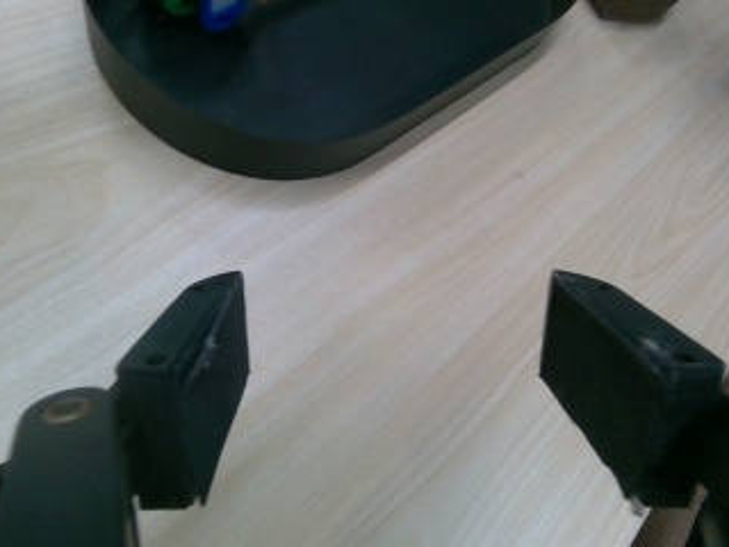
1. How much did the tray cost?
Can't tell from the photo.
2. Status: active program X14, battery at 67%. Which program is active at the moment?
The active program is X14.
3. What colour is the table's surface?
It is a pale beige wood colour.
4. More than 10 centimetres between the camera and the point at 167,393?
no
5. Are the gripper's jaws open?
Yes, there is a wide gap between the two jaws.
